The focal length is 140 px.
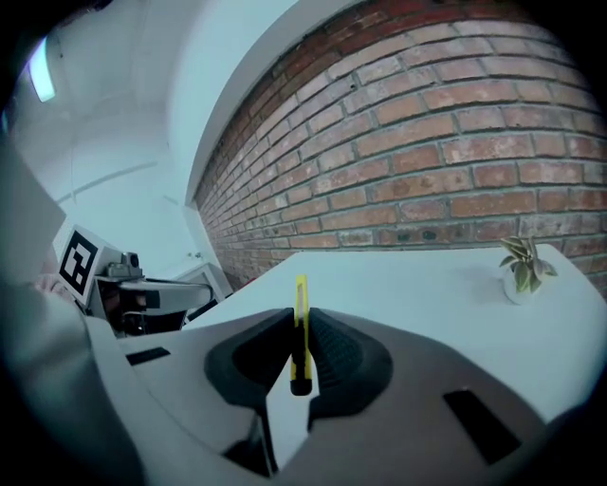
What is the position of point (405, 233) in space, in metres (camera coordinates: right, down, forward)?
(0.249, -0.019, 0.310)

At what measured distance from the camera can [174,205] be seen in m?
1.393

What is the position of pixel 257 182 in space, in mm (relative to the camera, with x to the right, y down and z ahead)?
(-212, -261, 599)

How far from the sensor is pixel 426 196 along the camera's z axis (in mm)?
251

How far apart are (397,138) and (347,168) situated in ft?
0.466

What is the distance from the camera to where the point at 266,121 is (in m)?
0.435

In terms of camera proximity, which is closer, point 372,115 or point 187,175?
point 372,115

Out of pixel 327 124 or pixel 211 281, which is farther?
pixel 211 281

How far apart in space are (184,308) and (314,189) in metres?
0.422

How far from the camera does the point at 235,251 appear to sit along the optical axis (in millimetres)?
1087

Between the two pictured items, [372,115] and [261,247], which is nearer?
[372,115]

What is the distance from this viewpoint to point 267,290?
1.189 ft

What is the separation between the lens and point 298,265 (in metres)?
0.463

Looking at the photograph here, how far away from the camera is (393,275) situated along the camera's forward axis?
257 mm

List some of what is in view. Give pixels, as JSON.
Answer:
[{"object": "small potted plant", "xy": [522, 266]}, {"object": "yellow utility knife", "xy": [300, 292]}]

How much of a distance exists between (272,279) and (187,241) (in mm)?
1743

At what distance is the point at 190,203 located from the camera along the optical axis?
1476 millimetres

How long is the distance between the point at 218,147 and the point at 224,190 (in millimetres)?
276
